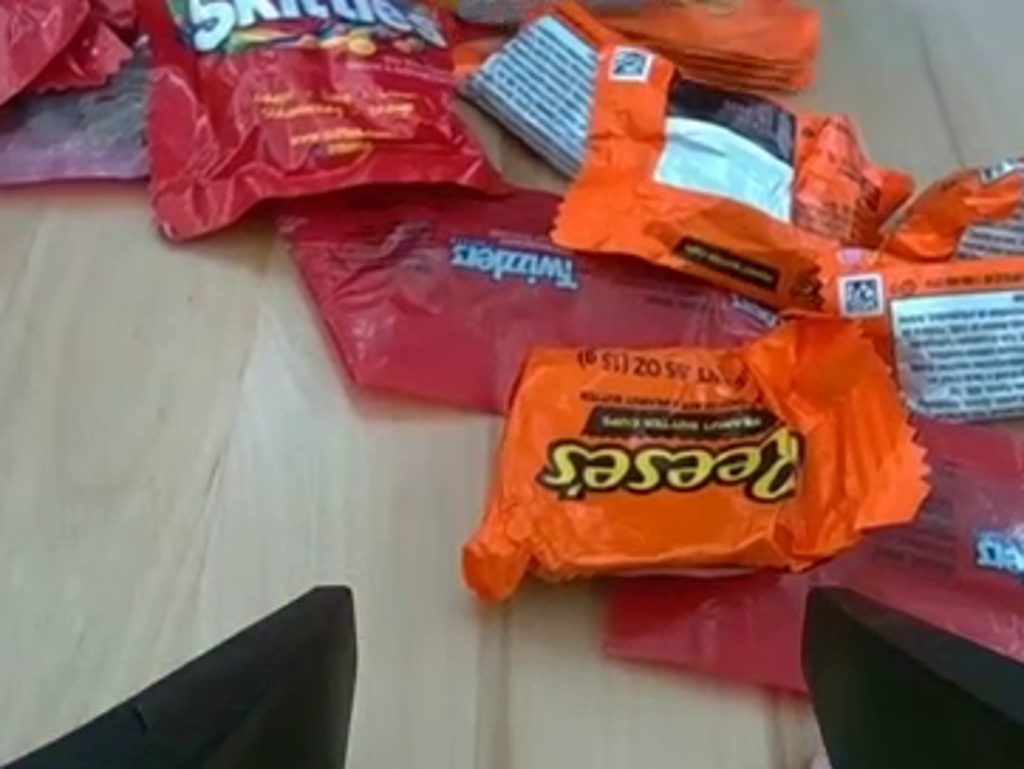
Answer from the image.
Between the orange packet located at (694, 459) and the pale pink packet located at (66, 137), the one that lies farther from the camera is the pale pink packet.
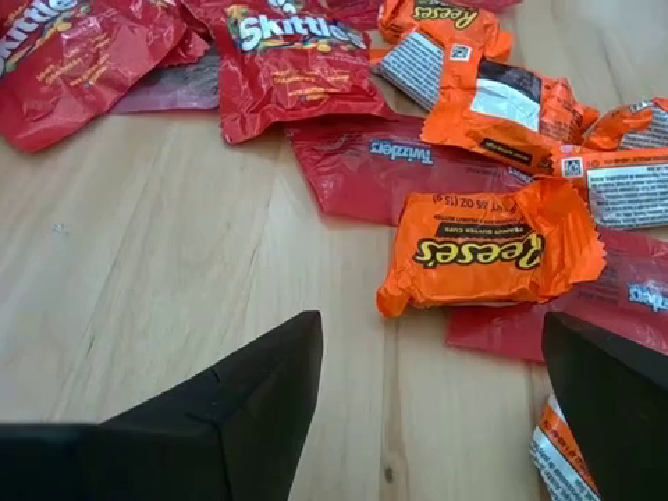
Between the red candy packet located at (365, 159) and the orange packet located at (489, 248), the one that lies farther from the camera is the red candy packet.
